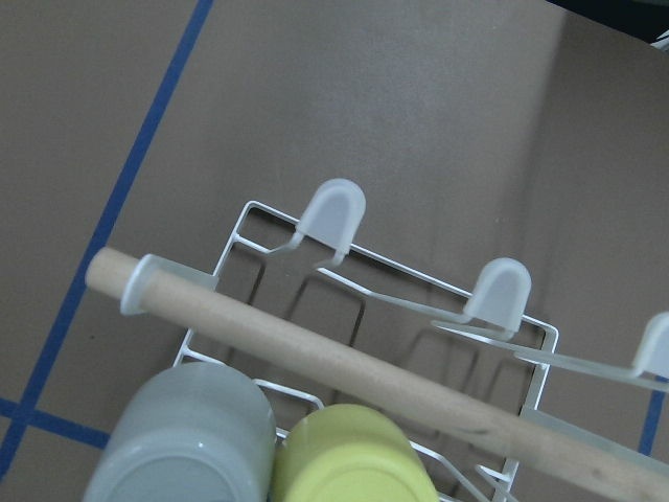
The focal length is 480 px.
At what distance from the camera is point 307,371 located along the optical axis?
0.497ft

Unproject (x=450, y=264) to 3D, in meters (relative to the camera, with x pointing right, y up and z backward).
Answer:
(0.080, -0.010, -0.338)

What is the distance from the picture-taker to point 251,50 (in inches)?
13.41

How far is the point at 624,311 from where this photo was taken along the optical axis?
34.9cm

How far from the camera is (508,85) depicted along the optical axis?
1.180 feet

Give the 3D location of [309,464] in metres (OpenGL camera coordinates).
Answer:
(-0.009, -0.074, -0.165)

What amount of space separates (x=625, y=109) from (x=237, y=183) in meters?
0.30

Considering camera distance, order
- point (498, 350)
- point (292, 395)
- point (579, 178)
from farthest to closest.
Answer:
point (579, 178) → point (498, 350) → point (292, 395)

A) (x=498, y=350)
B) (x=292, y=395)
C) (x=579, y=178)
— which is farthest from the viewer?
(x=579, y=178)

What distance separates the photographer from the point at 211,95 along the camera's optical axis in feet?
1.09

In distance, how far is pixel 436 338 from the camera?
33.0 centimetres

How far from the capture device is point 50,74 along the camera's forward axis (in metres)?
0.32

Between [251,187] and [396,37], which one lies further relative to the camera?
[396,37]

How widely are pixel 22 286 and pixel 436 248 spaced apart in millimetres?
272

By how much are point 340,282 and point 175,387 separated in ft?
0.49

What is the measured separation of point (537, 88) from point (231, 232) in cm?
25.0

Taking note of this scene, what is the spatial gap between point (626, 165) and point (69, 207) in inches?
15.61

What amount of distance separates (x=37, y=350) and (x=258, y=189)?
17.2cm

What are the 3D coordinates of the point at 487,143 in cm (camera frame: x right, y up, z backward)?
(11.1, 7.7, -35.2)

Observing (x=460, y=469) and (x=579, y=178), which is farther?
(x=579, y=178)

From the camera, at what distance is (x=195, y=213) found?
0.32 metres

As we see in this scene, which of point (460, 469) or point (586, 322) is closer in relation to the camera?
point (460, 469)

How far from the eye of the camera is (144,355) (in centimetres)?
30.9
